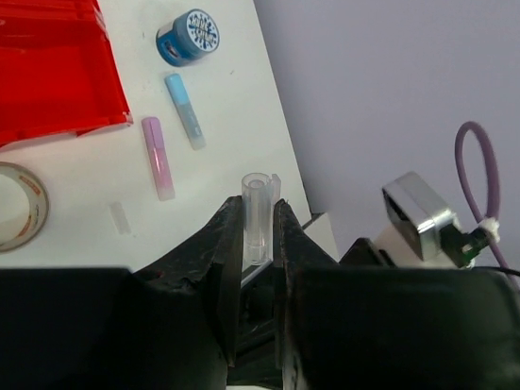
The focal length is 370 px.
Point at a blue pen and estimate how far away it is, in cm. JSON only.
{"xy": [174, 82], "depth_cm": 54.5}
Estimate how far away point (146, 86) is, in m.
0.53
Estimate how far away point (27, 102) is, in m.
0.40
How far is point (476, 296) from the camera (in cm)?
3.3
